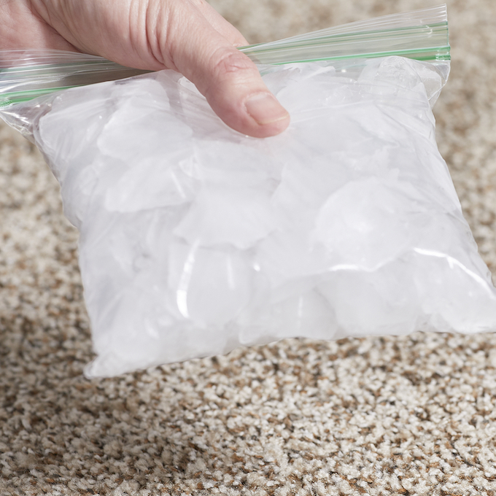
Q1. How much distance separates the camera from the ziploc bag at (259, 198) (inches)? Leave out the unit.
A1. 12.7

Q2. Give me a length estimate for the ziploc bag at (259, 198). Measure in inches. Leave out the unit.
A2. 6.1

